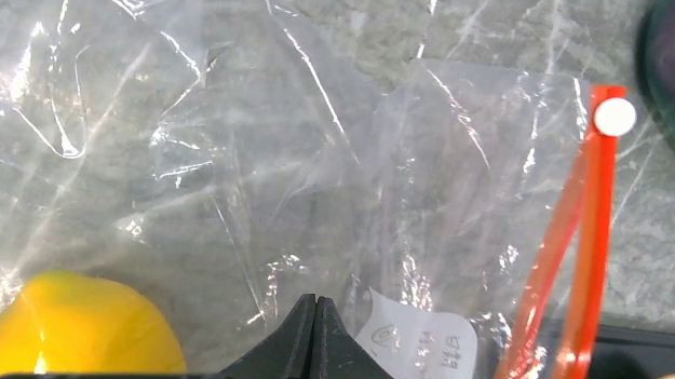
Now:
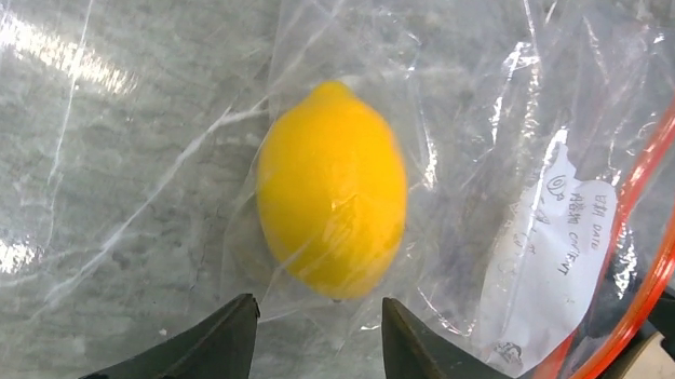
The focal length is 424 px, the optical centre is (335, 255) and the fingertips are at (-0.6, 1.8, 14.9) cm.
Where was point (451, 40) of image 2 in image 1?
[272, 133]
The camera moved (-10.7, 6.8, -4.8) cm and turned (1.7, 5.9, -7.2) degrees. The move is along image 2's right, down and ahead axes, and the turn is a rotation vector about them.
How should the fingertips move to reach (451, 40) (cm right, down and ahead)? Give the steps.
Same point in image 1: (272, 133)
Lens distortion: small
Without the rotation = (272, 133) rotated by (-1.7, -5.9, 7.2) degrees = (243, 135)
Disparity in x = 243 − 451 = -208 px
Pixels from centre = 243 − 335 = -92 px
Depth = (focal length × move right − pixels from centre × move ahead) ÷ disparity = (424 × (-10.7) − (-92) × (-4.8)) ÷ (-208) = (-4536.8 − 441.6) ÷ (-208) = -4978.4 ÷ (-208) = 23.9 cm
Right of the camera ≈ 6.6 cm
Down from the camera ≈ -12.3 cm
Offset = (right, down, depth) − fingertips = (6.6, -12.3, 23.9) − (-0.6, 1.8, 14.9) = (7.2, -14.1, 9.0) cm
Between the fingers? no
